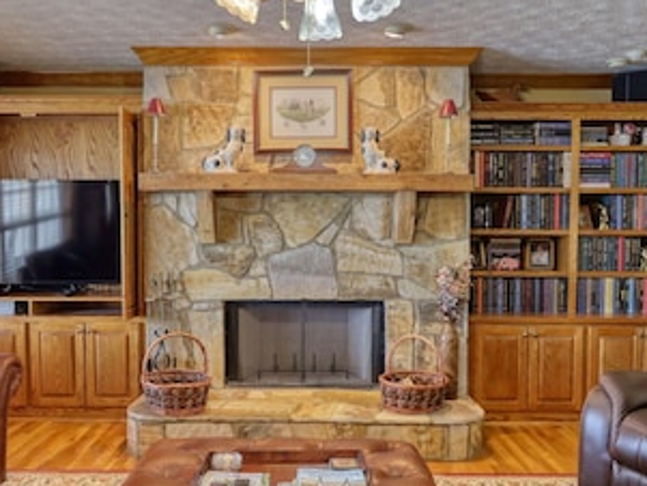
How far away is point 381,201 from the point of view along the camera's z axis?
4257 millimetres

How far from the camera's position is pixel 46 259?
4251 millimetres

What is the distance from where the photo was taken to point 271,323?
14.3 ft

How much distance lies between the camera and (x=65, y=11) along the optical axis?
3324mm

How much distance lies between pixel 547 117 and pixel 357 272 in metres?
1.68

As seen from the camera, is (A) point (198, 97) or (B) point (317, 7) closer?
(B) point (317, 7)

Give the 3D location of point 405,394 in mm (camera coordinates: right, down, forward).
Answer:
(462, 867, 3686)

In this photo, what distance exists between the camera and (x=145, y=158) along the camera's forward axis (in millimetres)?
4328

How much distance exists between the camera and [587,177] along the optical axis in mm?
4552

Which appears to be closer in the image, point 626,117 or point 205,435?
point 205,435

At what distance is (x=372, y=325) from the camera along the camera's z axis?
4342 mm

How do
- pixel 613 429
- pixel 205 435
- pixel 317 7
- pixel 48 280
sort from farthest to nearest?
pixel 48 280
pixel 205 435
pixel 613 429
pixel 317 7

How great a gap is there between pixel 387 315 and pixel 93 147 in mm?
2429

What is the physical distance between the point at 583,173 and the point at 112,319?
338 centimetres

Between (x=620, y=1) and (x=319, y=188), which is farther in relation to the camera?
(x=319, y=188)

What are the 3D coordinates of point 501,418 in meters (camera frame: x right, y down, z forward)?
(1.20, 1.19, 4.41)

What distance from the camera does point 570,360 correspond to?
14.5 ft

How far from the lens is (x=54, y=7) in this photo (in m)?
3.25

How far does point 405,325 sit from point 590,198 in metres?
1.68

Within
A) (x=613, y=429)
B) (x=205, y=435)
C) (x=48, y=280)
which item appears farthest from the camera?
(x=48, y=280)

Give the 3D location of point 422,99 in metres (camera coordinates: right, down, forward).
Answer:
(0.64, -0.93, 4.24)

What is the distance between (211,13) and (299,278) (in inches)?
67.8

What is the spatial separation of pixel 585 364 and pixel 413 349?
1.19m
